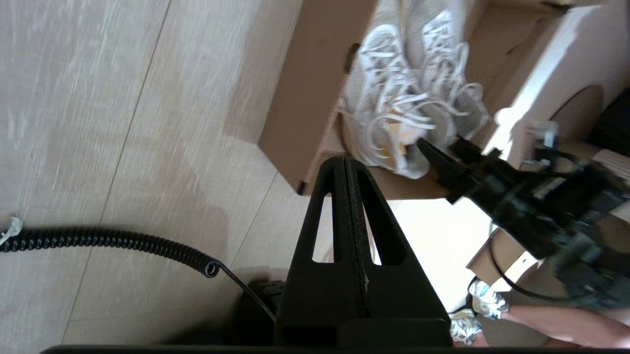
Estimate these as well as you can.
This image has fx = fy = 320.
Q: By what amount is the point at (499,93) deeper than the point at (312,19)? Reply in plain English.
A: 0.131 meters, approximately.
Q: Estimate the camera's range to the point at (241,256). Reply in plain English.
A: Close to 0.519 meters.
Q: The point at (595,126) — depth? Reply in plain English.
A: It's 0.961 meters away.
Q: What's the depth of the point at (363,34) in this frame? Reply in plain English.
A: Roughly 0.276 meters.
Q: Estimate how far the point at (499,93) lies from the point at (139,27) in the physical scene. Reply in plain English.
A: I'd say 0.473 meters.
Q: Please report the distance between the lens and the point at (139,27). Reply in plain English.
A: I'd estimate 0.289 meters.
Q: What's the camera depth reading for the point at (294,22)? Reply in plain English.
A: It's 0.361 meters away.
